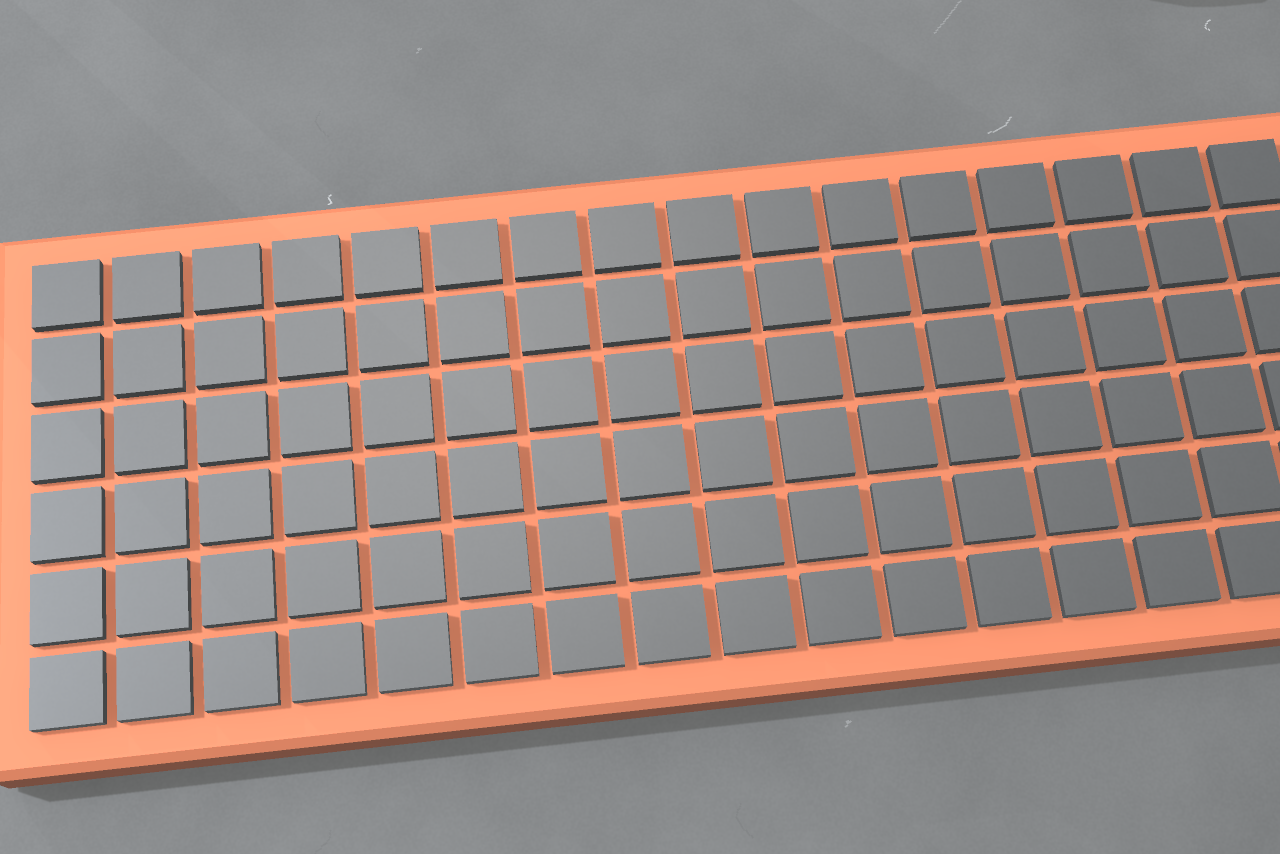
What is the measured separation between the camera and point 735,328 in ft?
1.314

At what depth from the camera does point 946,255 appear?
1.334ft

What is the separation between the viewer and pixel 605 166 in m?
0.434

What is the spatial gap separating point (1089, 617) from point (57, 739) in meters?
0.229

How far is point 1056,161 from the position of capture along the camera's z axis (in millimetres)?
415

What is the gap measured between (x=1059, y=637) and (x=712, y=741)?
3.18 inches

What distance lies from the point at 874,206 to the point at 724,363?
0.055 m

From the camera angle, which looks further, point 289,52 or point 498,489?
point 289,52

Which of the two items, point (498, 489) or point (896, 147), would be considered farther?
point (896, 147)

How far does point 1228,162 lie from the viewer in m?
0.414

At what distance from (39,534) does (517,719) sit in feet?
0.381

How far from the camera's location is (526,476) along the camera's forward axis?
15.44 inches

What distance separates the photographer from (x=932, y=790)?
382mm

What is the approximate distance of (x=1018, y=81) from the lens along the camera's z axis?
44.1 centimetres

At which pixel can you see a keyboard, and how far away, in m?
[637,447], 0.391 m

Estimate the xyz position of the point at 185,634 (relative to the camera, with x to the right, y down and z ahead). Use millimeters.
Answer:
(-101, 46, 380)

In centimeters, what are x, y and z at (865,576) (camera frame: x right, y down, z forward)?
(5.0, 3.3, 38.1)

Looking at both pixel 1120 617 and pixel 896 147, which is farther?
pixel 896 147
